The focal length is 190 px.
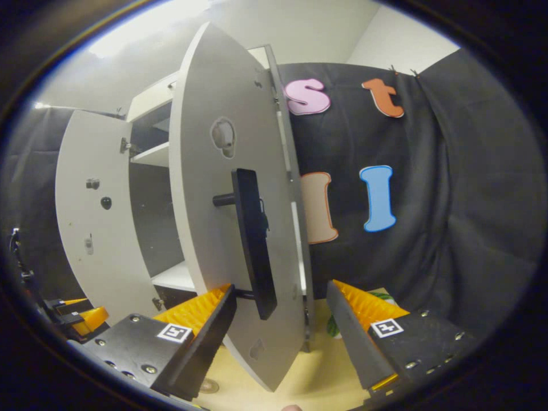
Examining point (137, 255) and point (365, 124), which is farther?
point (365, 124)

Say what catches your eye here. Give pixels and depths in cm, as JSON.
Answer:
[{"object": "watermelon-slice toy", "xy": [333, 328], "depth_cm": 49.7}]

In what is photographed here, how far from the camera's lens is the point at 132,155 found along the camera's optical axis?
446 mm

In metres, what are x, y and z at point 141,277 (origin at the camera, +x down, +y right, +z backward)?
(0.244, -0.406, -0.409)

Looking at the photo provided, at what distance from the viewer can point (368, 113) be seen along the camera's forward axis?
0.61 metres

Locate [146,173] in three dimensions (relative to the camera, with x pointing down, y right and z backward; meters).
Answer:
(-0.130, -0.453, -0.525)

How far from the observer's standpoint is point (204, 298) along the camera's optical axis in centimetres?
11.3

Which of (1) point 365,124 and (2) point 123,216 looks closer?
(2) point 123,216

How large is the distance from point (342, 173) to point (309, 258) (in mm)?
462

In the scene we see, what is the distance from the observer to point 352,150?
0.65 metres

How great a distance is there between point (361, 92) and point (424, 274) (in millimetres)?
1042

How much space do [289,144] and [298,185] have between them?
0.09 m

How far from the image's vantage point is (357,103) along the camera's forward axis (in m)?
0.62

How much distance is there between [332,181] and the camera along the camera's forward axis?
26.59 inches

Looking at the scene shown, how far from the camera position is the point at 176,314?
0.277 feet

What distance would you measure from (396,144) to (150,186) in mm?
984

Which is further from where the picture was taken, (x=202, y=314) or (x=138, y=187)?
(x=138, y=187)

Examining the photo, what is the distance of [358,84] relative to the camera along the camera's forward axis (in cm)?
59.9
